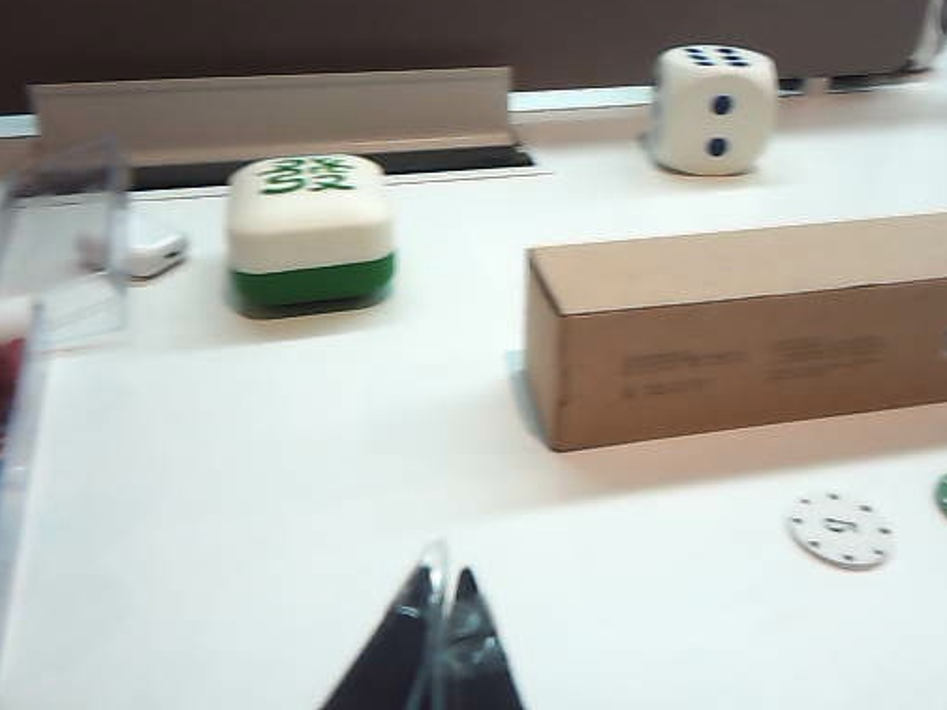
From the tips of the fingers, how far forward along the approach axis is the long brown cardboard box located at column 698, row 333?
22.8 cm
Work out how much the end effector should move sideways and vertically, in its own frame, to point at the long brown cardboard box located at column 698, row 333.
right by 7.9 cm / down by 11.6 cm
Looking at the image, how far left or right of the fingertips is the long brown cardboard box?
right by 7.9 cm
